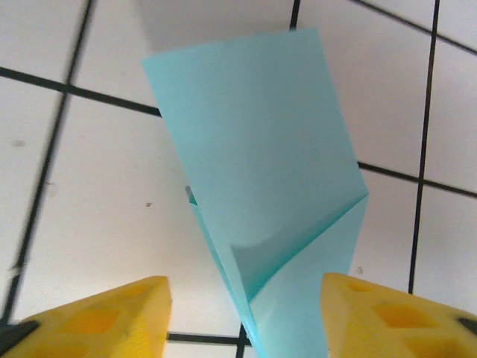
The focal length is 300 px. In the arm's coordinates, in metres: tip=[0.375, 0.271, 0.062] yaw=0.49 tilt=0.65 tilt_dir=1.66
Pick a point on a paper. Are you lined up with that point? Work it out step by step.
Paper: at (310, 198)
Spot straight below the gripper: (215, 267)
Gap right in the image ≈ 0.051 m
Gap up in the image ≈ 0.033 m
Image right, in the arm's axes = (cos(yaw), sin(yaw)) = (cos(0.49), sin(0.49)) = (0.882, 0.471)
Image up, in the arm's axes = (-sin(yaw), cos(yaw)) = (-0.471, 0.882)
Move = gap right * image right + gap up * image up = 0.051 * (0.882, 0.471) + 0.033 * (-0.471, 0.882) = (0.029, 0.053) m
New position = tip + move = (0.375, 0.271) + (0.029, 0.053) = (0.404, 0.324) m
Distance to move = sqrt(0.029^2 + 0.053^2) = 0.060 m
Lined up (within 0.02 m)? 0.060 >= 0.02, so no
